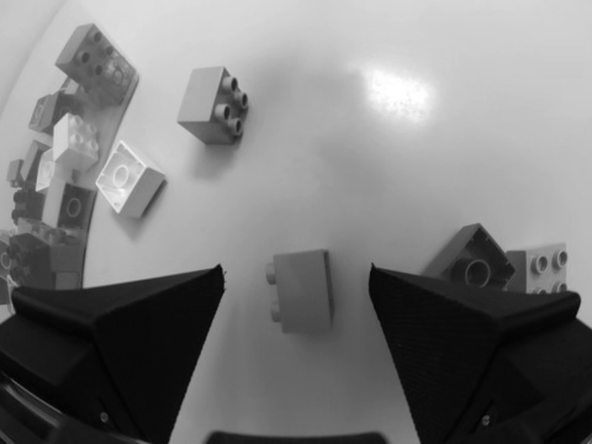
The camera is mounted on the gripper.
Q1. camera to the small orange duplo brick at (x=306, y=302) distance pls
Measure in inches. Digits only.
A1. 4.0

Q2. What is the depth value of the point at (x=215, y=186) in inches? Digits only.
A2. 5.8

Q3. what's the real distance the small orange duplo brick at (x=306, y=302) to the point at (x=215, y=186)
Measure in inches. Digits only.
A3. 3.2

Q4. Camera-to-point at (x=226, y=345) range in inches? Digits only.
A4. 5.4

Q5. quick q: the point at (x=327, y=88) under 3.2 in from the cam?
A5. no

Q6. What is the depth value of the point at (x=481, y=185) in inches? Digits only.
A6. 4.8

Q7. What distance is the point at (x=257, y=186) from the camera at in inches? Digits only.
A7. 5.6

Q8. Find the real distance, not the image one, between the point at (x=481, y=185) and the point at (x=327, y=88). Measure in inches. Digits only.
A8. 3.9

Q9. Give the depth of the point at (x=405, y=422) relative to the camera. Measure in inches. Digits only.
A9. 4.6

